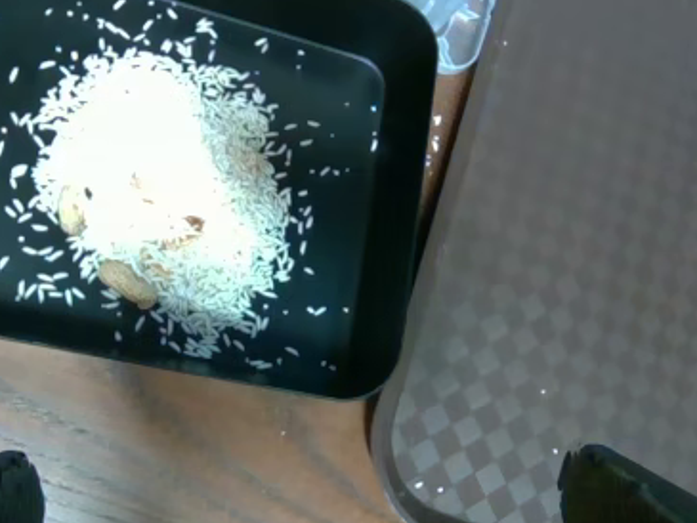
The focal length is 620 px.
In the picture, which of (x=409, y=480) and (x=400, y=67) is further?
(x=400, y=67)

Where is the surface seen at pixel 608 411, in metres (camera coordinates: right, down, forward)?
(0.132, 0.077, 0.328)

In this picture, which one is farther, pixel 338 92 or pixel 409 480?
pixel 338 92

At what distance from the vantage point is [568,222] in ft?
1.131

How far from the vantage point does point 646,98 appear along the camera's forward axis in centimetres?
38.1

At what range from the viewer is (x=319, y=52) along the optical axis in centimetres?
31.7

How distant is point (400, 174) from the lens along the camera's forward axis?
0.297m

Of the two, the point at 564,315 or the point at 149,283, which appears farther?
the point at 564,315

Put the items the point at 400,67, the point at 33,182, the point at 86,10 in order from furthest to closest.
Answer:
the point at 400,67 → the point at 86,10 → the point at 33,182

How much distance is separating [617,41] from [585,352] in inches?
7.48

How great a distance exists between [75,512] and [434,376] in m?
0.169

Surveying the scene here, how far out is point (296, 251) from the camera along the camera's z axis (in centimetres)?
29.1

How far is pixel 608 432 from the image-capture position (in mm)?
326

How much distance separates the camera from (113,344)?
0.256 m

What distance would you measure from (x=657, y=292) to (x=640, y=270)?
0.62 inches

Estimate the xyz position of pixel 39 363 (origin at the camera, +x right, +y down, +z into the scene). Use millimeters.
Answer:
(-130, 43, 249)

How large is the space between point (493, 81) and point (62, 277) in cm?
24.5

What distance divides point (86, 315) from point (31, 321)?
22mm

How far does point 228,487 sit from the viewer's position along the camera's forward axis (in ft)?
0.865

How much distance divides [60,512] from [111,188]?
0.451 feet

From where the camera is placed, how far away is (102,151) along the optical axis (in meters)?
0.269

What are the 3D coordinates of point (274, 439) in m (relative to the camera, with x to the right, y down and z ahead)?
(-0.034, 0.079, 0.274)

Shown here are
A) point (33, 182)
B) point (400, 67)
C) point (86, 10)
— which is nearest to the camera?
point (33, 182)
